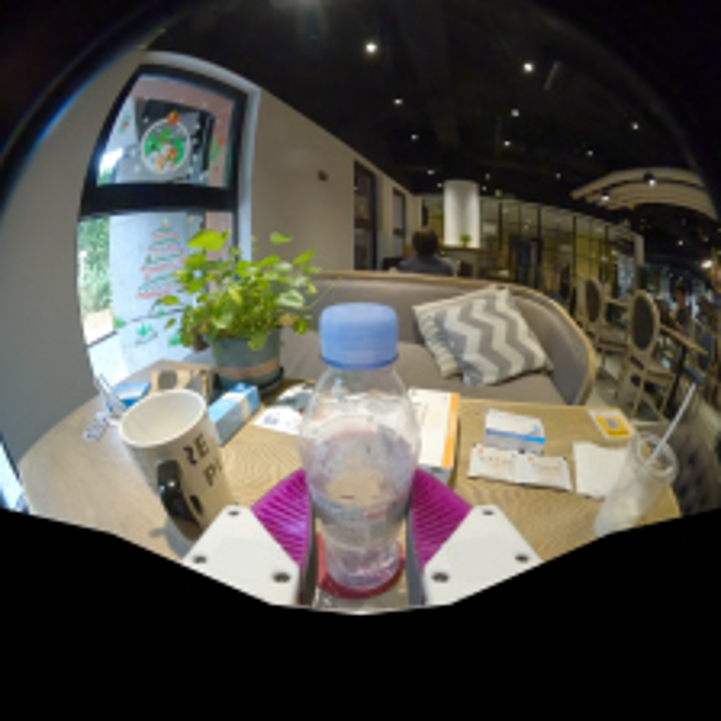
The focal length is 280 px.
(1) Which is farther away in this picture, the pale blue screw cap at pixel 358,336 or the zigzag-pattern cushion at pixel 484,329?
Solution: The zigzag-pattern cushion.
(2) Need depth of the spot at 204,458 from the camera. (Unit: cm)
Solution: 19.5 cm.
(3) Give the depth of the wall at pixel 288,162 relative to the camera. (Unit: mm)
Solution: 1807 mm.
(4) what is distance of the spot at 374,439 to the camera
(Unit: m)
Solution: 0.093 m.
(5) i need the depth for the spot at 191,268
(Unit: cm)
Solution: 39.6 cm.
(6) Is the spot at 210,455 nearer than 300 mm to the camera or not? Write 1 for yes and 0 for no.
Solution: 1
